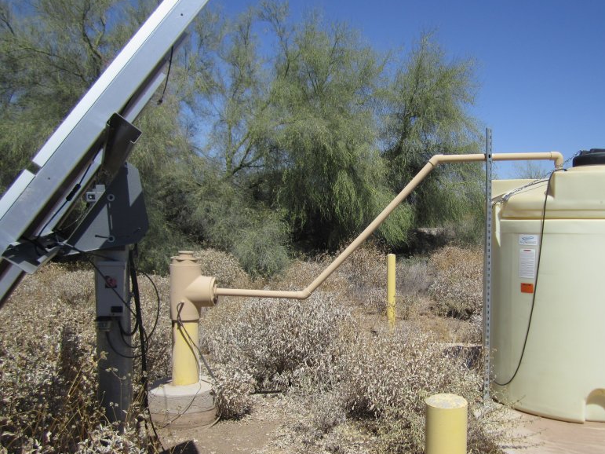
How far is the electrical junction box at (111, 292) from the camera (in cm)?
335.4
